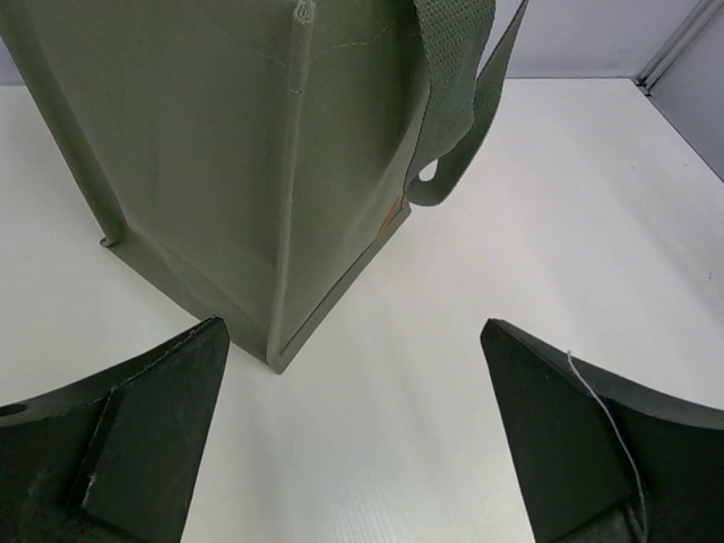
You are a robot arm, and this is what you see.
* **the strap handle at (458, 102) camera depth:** 22 cm.
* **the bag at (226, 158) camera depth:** 22 cm.
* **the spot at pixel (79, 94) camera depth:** 25 cm.
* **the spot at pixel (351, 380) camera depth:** 40 cm.
